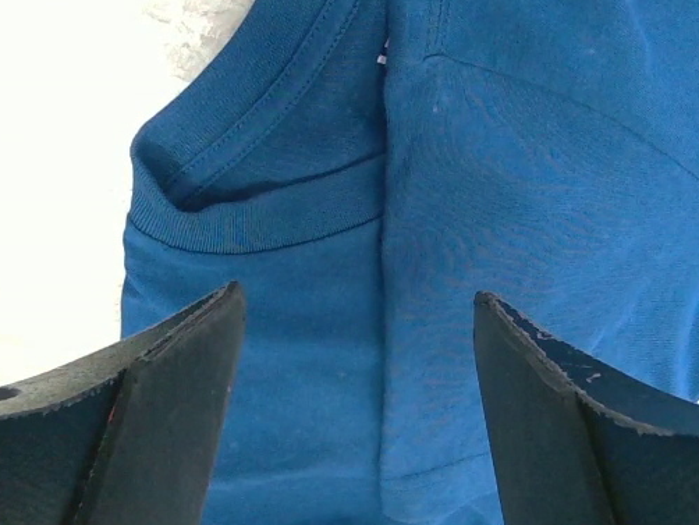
The point at x=543, y=396 sits 3.4 inches from the camera.
The distance from the camera to the point at x=64, y=463 is 2.8 inches.
In this image, the depth of the point at x=603, y=243 is roughly 8.5 inches.
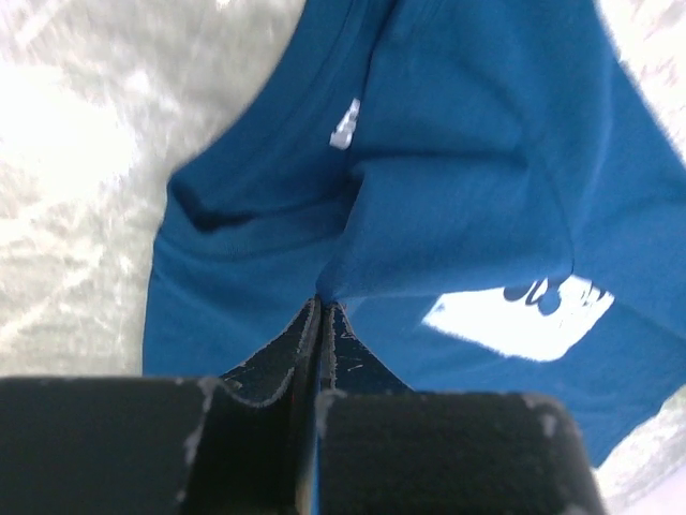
The point at x=144, y=195 sits 7.7 inches from the camera.
The distance from the camera to the point at x=155, y=88 is 6.8 inches.
In this image, the depth of the point at x=553, y=451 is roughly 1.2 inches.
